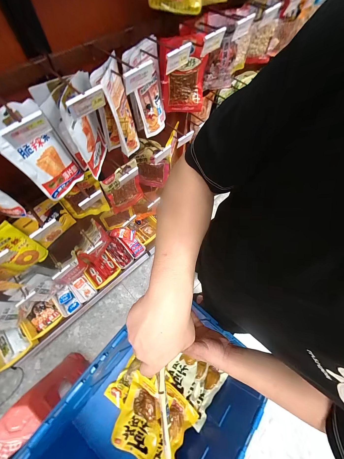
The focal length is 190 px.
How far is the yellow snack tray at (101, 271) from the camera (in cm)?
113.8
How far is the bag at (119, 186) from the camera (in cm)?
83.6
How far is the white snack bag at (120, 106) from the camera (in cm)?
58.2
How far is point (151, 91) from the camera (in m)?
0.611
